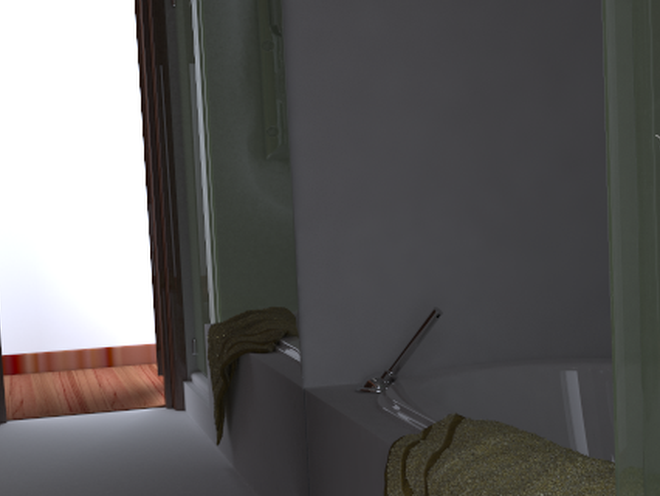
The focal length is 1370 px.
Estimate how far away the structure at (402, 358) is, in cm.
341.3
